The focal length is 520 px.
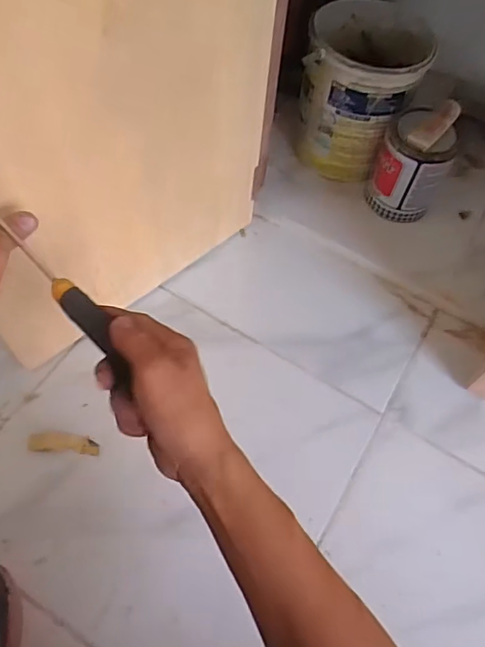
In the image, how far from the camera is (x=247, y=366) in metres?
0.71

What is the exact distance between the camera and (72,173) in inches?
19.80

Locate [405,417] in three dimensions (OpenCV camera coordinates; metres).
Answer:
(0.219, 0.127, 0.698)

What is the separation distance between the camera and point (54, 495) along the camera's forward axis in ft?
2.00

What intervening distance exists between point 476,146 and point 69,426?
77.1 centimetres

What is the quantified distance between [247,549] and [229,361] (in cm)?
38.5

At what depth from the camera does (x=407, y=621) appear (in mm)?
588

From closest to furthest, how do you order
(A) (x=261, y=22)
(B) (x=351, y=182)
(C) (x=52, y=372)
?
(A) (x=261, y=22) < (C) (x=52, y=372) < (B) (x=351, y=182)

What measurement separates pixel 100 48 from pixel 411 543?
61.2 centimetres

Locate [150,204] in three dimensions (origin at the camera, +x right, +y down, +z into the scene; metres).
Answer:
(-0.111, -0.144, 0.625)

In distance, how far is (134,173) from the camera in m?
0.57

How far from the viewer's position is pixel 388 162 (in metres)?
0.76

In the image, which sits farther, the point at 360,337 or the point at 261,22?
the point at 360,337

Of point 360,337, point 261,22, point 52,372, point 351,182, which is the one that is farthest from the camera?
point 351,182

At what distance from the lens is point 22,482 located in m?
0.61

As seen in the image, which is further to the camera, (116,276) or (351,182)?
(351,182)

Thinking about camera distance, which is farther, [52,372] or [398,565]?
[52,372]

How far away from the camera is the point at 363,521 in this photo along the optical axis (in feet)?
2.08

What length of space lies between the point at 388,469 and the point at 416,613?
0.16 meters

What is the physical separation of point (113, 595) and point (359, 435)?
348mm

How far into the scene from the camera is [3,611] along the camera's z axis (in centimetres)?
52.9

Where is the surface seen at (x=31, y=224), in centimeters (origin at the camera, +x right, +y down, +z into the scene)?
(-18.7, -8.8, 46.1)

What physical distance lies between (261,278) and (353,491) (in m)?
0.34
